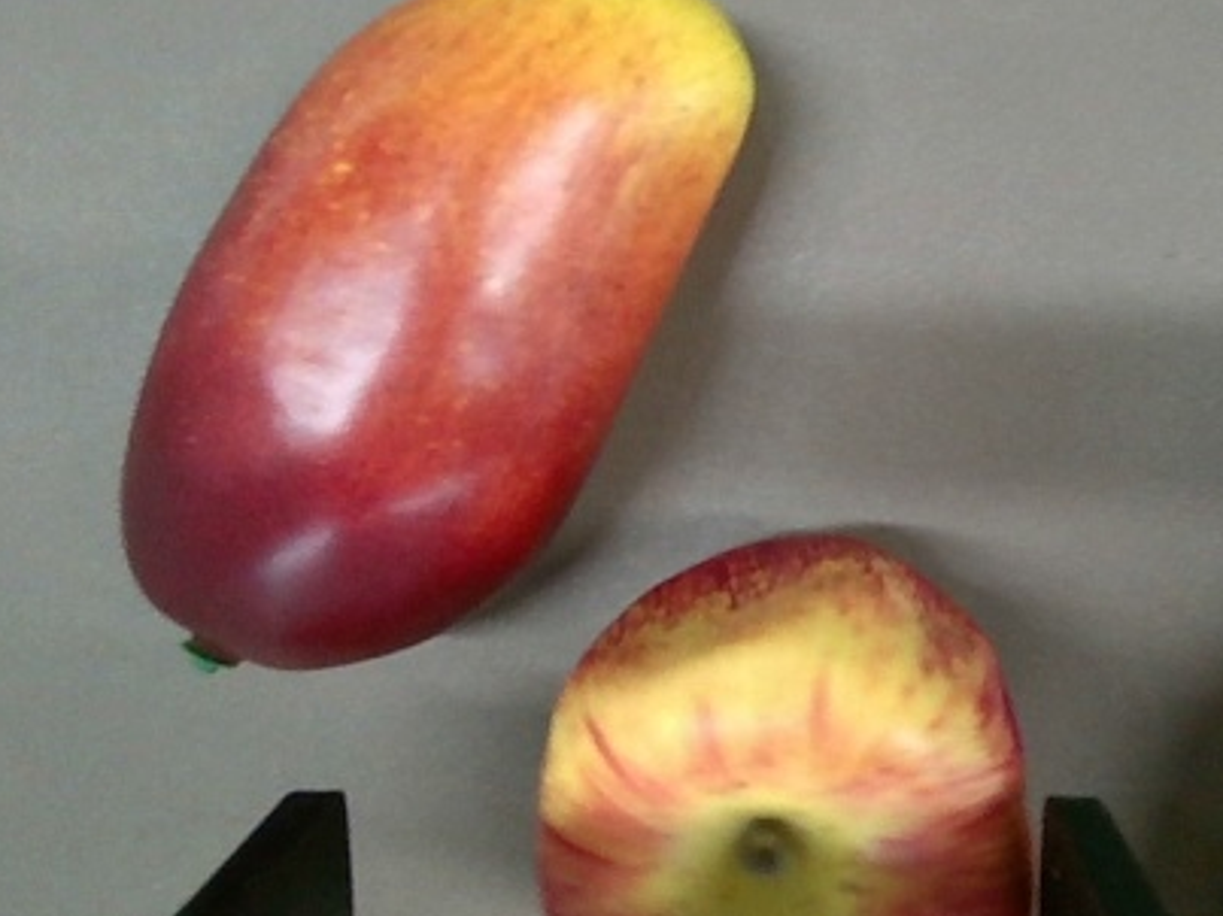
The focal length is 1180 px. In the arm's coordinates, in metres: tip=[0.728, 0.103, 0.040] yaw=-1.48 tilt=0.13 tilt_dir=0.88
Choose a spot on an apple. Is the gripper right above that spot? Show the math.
Apple: pixel (790, 859)
Going straight down, the gripper lands at: (694, 860)
Error right in the image ~ 0.016 m
Error up in the image ~ 0.008 m
Image right, in the arm's axes = (cos(yaw), sin(yaw)) = (cos(-1.48), sin(-1.48)) = (0.091, -0.996)
Image up, in the arm's axes = (-sin(yaw), cos(yaw)) = (0.996, 0.091)
Move = error right * image right + error up * image up = 0.016 * (0.091, -0.996) + 0.008 * (0.996, 0.091) = (0.009, -0.015) m
Goal = tip + move = (0.728, 0.103) + (0.009, -0.015) = (0.737, 0.088) m
Distance to move = sqrt(0.009**2 + (-0.015)**2) = 0.017 m
Lined up (within 0.02 m)? 0.017 < 0.02, so yes
